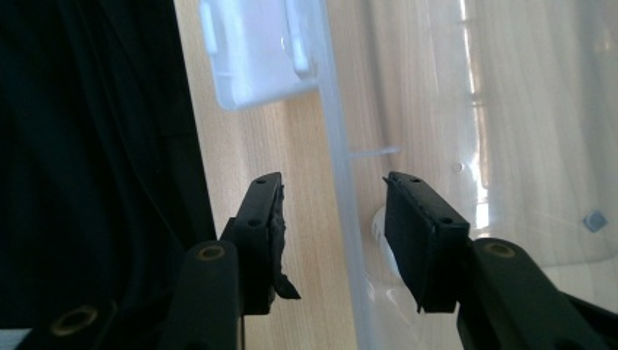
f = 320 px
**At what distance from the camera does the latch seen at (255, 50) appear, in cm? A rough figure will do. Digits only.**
13

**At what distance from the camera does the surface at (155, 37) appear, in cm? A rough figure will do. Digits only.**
22

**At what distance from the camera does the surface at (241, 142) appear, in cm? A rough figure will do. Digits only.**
20

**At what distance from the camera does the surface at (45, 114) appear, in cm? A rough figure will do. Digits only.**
18

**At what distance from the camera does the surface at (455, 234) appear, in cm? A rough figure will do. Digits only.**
7

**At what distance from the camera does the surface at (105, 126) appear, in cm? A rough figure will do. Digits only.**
20

